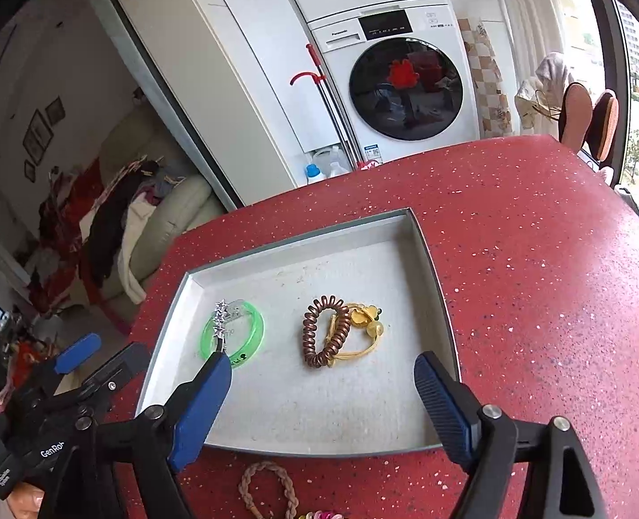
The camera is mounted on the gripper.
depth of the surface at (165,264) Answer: 475 mm.
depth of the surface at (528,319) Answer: 166 mm.
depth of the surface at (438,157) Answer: 365 mm.
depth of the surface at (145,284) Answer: 988 mm.
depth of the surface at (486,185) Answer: 288 mm.
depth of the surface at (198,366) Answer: 258 mm.
